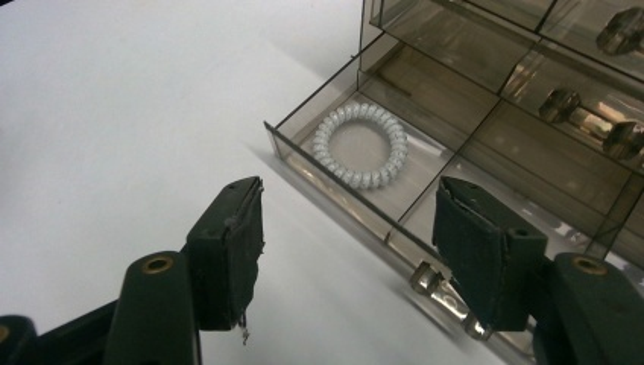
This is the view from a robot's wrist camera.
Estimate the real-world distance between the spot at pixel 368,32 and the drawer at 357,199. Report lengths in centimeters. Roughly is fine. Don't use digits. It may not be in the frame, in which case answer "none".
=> Eleven centimetres
